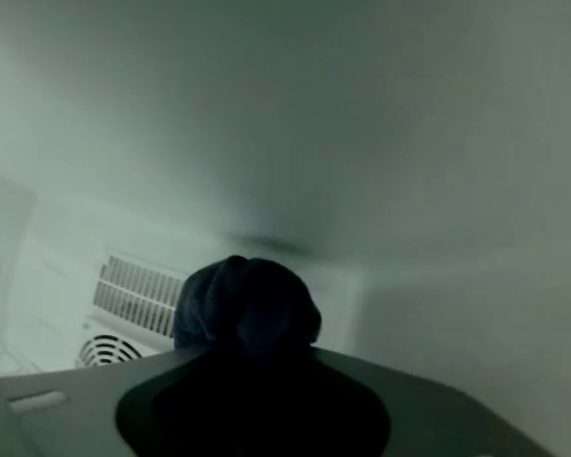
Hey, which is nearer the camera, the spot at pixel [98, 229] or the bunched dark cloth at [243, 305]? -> the bunched dark cloth at [243, 305]
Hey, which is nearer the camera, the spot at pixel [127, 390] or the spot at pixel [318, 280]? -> the spot at pixel [127, 390]
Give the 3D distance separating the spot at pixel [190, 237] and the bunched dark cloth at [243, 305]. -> 80 mm
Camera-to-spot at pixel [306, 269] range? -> 152 mm
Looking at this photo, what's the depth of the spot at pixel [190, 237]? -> 145 mm
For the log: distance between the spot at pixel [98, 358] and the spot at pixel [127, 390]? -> 138 mm
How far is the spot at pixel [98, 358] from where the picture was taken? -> 103 mm
